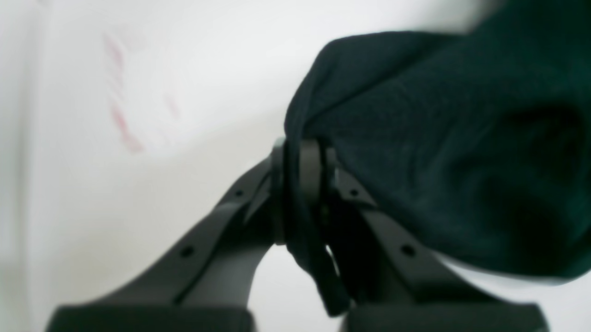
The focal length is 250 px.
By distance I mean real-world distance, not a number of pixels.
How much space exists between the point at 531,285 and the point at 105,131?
50.5cm

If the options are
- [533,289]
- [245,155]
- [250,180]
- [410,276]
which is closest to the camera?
[410,276]

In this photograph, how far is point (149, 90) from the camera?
349mm

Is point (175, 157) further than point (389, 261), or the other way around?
point (175, 157)

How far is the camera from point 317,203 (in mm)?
97

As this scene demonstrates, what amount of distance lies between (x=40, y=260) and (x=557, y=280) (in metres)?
0.56

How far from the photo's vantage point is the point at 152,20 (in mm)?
376

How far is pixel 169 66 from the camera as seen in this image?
0.35 meters

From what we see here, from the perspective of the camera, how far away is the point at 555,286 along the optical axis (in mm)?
197

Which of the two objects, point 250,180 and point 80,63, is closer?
point 250,180

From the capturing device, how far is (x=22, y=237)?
0.34m

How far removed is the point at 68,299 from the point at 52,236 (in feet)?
0.29

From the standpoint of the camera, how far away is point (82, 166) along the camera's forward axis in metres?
0.34

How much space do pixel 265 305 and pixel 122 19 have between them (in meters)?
0.47

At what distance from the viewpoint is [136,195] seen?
0.31 meters

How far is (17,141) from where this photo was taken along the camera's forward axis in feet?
1.28

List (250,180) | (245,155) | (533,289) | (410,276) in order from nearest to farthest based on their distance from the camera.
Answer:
(410,276)
(250,180)
(533,289)
(245,155)

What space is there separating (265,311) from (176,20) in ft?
1.33

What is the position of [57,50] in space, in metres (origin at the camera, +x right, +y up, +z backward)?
(-0.406, 0.198, -0.409)

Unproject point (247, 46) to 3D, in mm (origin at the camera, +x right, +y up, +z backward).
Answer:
(-70, 162, -331)

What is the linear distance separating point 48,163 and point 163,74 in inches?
8.40

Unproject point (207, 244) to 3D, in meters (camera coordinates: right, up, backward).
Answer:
(-0.024, -0.020, -0.064)

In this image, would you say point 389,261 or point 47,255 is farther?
point 47,255
